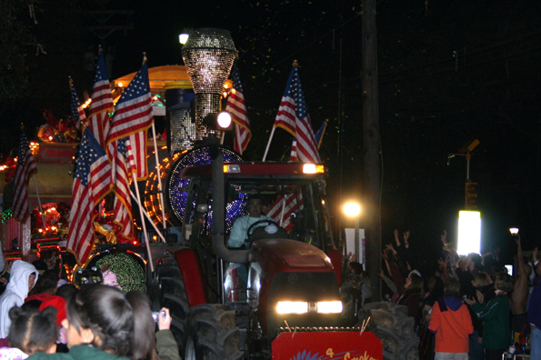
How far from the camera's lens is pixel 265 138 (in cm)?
2777

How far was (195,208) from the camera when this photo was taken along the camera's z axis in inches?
379

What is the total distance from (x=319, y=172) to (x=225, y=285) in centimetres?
172

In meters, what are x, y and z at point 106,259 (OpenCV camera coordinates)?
(-2.97, 1.44, 12.94)

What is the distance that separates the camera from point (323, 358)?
6673 millimetres

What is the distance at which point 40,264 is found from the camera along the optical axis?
43.1 feet

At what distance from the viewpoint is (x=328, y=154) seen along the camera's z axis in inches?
1099

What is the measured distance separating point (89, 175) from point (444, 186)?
21.3 meters

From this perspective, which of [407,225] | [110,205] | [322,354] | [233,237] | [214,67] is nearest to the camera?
[322,354]

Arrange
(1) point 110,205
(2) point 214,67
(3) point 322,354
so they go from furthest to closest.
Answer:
(1) point 110,205, (2) point 214,67, (3) point 322,354

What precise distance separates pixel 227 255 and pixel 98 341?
15.4 feet

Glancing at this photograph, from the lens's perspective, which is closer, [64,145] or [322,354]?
[322,354]

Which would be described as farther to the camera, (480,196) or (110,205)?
(480,196)

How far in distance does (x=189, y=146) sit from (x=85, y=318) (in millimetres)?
11643

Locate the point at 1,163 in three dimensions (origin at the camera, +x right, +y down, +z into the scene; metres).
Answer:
(-8.79, -0.55, 23.23)

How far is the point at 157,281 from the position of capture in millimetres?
9794

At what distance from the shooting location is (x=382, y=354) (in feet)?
22.6

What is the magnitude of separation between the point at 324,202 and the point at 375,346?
2.17 metres

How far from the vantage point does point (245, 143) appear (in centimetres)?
1462

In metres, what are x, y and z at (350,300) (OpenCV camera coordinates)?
(0.92, 1.38, 8.20)

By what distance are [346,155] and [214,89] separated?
15747 millimetres

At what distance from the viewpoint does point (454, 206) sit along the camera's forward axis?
104ft

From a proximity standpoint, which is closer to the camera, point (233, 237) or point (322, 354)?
point (322, 354)
